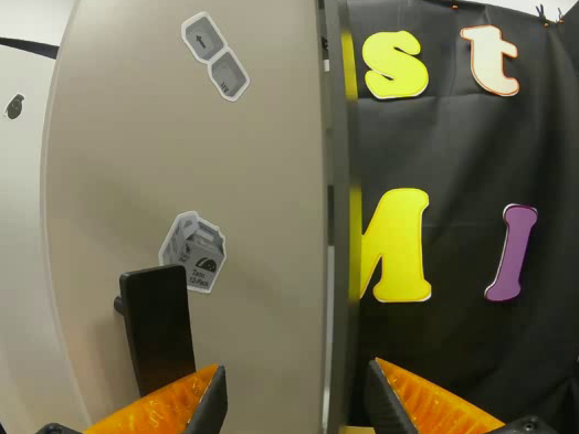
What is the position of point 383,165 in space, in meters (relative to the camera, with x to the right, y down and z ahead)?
(0.228, -0.147, 0.782)

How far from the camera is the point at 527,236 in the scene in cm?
68.6

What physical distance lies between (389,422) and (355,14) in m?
1.05

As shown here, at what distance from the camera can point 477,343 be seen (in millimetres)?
724

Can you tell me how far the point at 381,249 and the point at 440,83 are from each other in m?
0.52

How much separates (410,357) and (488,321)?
241 mm

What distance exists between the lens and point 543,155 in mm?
662

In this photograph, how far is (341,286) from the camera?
12.40 inches

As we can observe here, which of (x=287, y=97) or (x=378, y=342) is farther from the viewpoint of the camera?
(x=378, y=342)

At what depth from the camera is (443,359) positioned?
74.8 centimetres

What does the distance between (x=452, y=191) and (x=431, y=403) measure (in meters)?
0.74

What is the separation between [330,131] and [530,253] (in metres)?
0.72

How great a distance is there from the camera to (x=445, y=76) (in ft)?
2.39

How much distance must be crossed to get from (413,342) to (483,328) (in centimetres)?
20.1

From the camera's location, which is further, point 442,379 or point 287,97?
point 442,379

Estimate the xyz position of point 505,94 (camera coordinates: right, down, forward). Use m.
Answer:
(0.576, -0.398, 0.681)

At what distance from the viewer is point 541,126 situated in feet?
2.15

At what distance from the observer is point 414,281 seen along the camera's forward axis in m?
0.76

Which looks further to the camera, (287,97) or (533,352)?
(533,352)

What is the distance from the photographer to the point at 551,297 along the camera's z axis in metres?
0.66

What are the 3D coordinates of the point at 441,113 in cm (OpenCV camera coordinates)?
(37.9, -30.8, 73.7)
